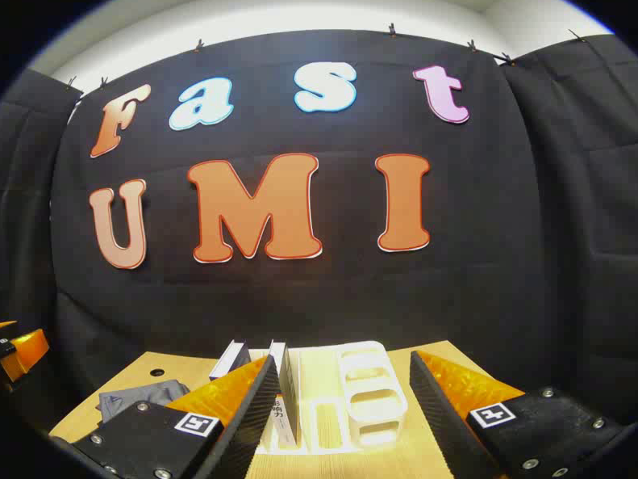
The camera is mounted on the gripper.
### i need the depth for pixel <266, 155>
0.733 m

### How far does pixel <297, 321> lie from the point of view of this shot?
0.742 m

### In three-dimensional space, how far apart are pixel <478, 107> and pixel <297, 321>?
1.109 m

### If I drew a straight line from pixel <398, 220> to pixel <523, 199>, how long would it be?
0.540 m

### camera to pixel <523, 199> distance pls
0.732 m

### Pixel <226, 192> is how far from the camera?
0.720 m

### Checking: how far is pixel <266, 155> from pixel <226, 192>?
0.174 m

